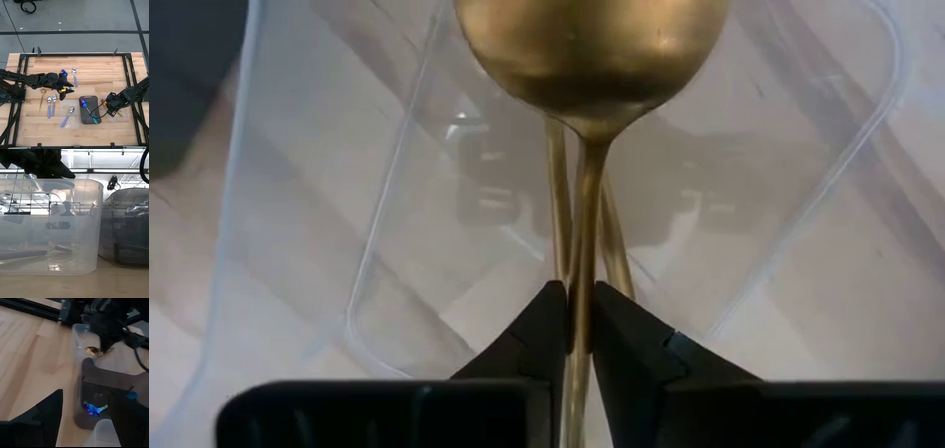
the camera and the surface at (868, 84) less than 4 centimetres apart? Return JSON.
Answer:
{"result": false}
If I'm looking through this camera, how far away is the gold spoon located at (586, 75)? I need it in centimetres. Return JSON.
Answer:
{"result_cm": 7.2}
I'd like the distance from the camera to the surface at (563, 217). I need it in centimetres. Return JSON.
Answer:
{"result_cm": 12.5}
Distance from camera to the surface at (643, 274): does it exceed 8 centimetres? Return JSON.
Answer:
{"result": true}
